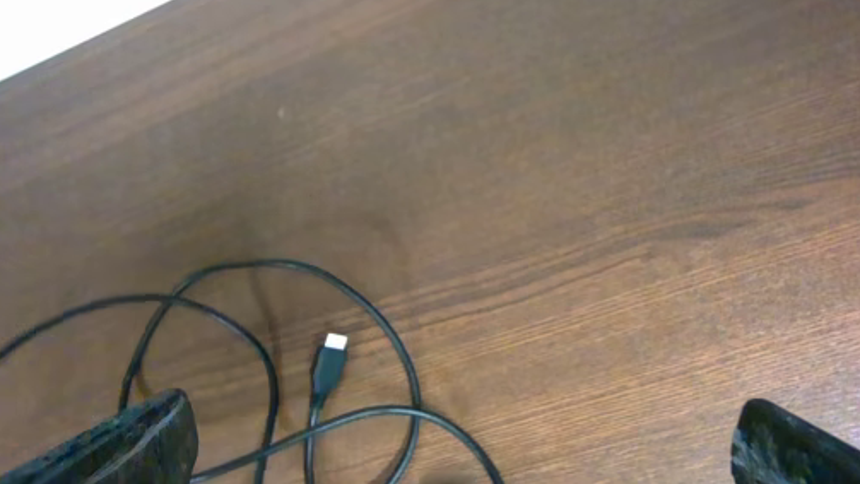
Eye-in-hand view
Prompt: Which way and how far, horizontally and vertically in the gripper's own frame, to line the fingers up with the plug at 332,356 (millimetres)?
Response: Left 99 mm; down 174 mm.

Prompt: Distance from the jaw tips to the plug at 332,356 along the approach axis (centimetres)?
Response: 24.7 cm.

